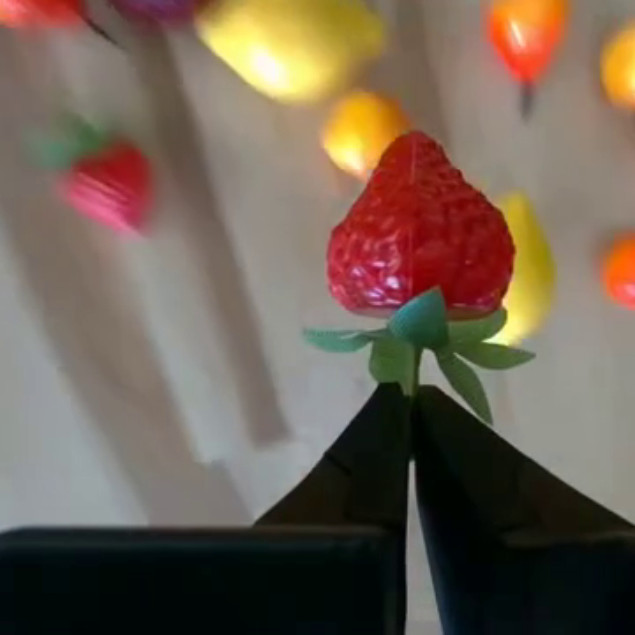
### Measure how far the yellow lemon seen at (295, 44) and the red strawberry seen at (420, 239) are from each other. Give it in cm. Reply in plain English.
The real-world distance between the yellow lemon seen at (295, 44) and the red strawberry seen at (420, 239) is approximately 13.4 centimetres.

